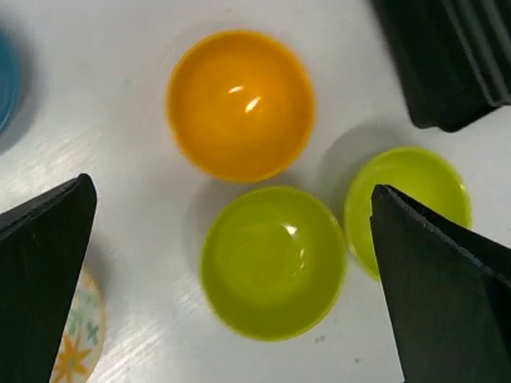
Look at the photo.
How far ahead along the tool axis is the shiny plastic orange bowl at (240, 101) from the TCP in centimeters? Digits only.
19.3

